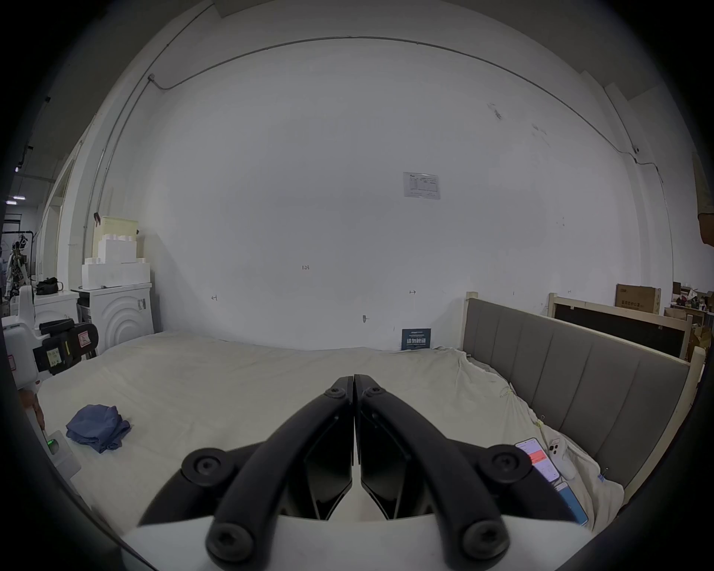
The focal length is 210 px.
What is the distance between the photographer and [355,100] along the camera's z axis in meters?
1.09

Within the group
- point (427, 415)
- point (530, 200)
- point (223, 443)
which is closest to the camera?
point (223, 443)

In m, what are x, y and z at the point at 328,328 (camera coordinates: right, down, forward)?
(-0.164, 0.244, 1.195)

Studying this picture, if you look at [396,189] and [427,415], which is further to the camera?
[396,189]

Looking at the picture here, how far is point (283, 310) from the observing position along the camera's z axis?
119.0 centimetres

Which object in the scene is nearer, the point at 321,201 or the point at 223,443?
the point at 223,443

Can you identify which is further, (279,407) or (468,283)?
(468,283)

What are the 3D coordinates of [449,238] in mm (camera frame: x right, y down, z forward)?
(546, -283, 1158)

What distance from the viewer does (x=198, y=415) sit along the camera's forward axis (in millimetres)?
443

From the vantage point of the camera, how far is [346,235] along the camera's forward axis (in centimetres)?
116.3

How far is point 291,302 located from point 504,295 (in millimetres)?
1351

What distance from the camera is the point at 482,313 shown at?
3.010ft

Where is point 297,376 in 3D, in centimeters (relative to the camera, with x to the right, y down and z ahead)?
(-25.0, 37.8, 80.7)

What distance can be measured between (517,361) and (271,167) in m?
1.62

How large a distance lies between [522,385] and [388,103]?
68.08 inches

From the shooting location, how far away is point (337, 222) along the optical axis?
1.16 m

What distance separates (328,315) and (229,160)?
1272 millimetres

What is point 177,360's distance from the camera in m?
0.74

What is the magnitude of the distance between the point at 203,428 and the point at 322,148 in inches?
57.63

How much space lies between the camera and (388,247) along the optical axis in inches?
45.88

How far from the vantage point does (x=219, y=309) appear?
1192 millimetres

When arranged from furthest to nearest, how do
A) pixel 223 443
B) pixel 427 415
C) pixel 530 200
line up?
pixel 530 200 > pixel 427 415 > pixel 223 443

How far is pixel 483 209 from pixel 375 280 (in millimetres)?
844
